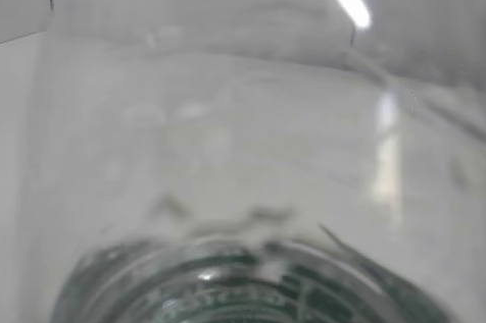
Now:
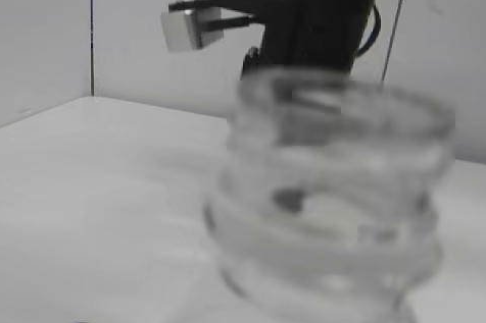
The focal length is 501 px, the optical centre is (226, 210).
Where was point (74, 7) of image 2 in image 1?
out of view
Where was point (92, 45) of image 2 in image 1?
out of view
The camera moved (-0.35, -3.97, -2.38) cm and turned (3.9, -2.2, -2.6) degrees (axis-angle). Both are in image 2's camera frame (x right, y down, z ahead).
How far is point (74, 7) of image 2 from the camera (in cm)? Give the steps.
In image 1: out of view, so can't triangulate
Estimated depth ≈ 62.7 cm
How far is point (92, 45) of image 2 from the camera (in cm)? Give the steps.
In image 1: out of view, so can't triangulate
Estimated depth ≈ 67.9 cm
